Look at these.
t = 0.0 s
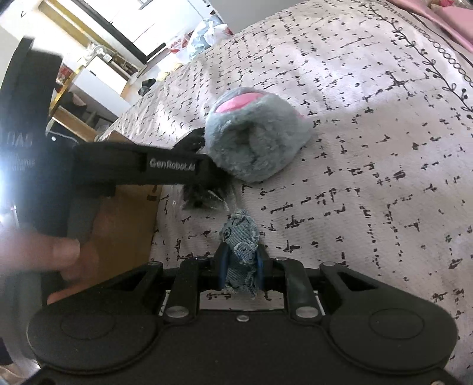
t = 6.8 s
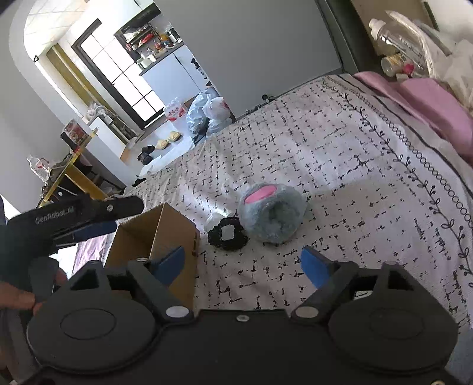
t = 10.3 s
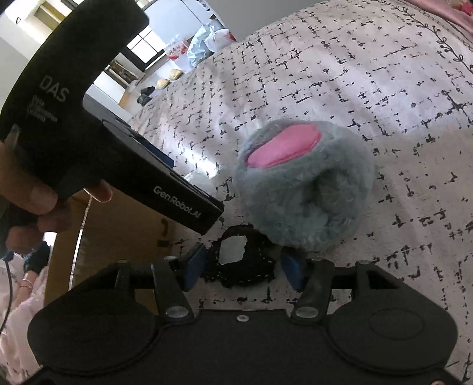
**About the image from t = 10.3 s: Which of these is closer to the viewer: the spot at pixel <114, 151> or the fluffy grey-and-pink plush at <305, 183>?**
The closer one is the spot at pixel <114, 151>.

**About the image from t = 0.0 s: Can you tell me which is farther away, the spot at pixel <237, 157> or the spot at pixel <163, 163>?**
The spot at pixel <237, 157> sits farther back.

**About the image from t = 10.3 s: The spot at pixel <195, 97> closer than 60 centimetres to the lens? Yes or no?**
yes

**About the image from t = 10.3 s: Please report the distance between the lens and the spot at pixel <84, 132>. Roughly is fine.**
It's roughly 8 centimetres from the lens.

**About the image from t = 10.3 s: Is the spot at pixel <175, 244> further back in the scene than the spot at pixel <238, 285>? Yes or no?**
yes

